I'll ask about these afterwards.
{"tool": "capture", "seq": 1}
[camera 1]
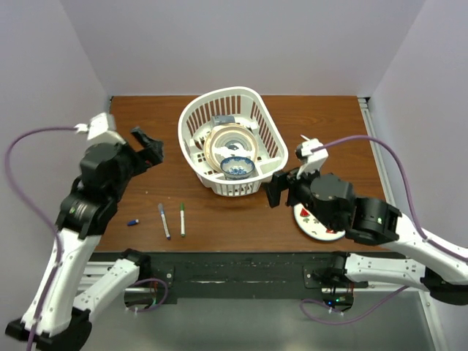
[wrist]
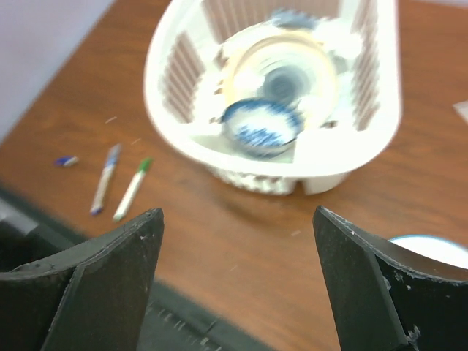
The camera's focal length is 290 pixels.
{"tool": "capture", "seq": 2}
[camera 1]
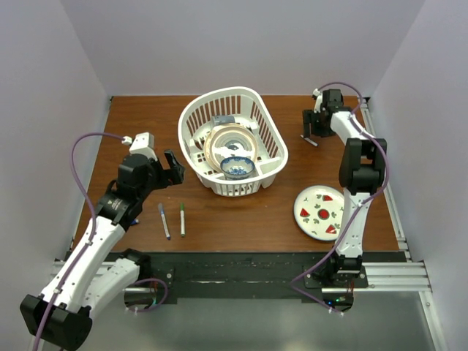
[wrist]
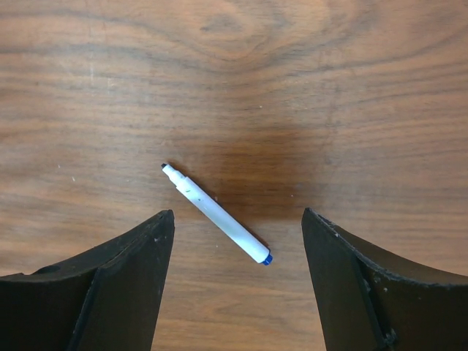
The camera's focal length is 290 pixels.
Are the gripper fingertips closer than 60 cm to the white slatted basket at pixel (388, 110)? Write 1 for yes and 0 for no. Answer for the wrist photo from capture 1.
1
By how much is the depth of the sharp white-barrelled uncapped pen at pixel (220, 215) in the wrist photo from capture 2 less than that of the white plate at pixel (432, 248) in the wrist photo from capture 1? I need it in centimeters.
22.9
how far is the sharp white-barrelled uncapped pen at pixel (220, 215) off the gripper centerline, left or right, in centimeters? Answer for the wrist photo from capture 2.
1.0 to the left
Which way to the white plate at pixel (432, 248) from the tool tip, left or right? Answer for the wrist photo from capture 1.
right
